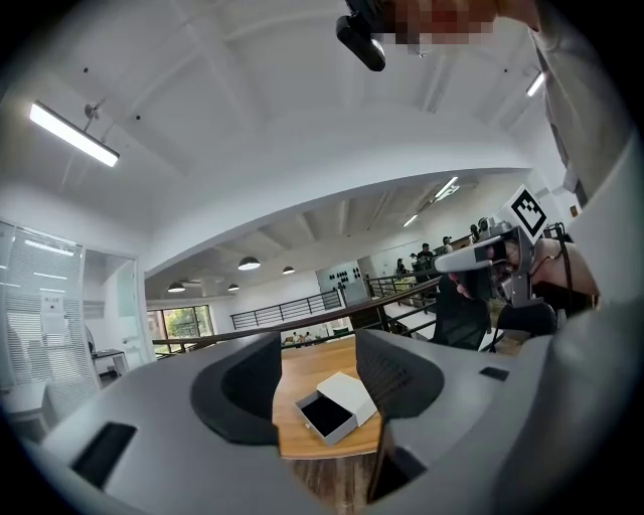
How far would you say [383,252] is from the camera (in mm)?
7148

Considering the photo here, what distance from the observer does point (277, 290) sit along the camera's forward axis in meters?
7.52

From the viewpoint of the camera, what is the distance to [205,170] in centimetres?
184.3

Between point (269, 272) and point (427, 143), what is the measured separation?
7.39 metres

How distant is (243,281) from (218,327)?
8.607ft

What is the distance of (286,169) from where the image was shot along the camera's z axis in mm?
1639

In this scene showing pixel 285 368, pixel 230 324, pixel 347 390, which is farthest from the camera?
pixel 230 324

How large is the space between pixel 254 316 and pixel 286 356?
7392 mm

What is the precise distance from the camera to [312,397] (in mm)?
494

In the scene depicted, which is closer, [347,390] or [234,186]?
[347,390]

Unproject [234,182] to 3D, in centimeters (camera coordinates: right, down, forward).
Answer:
(-111.5, -97.6, 170.6)

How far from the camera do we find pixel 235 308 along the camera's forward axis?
7365 mm

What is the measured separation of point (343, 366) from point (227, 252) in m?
5.76

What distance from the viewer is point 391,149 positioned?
5.090 ft

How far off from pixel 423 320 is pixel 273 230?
497.6 cm

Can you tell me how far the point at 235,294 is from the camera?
7.54 m

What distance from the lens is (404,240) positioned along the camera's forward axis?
711.3 cm

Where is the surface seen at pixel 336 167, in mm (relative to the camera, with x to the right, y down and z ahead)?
(183, -1024, 1571)

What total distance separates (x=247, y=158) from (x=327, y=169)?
1177 millimetres

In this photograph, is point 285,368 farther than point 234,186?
No

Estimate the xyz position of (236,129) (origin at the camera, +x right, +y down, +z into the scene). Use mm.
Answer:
(-1297, -1994, 1754)

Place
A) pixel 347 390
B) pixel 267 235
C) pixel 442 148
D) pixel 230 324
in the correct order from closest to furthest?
pixel 347 390, pixel 442 148, pixel 267 235, pixel 230 324

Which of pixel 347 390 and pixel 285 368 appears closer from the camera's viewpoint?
pixel 347 390
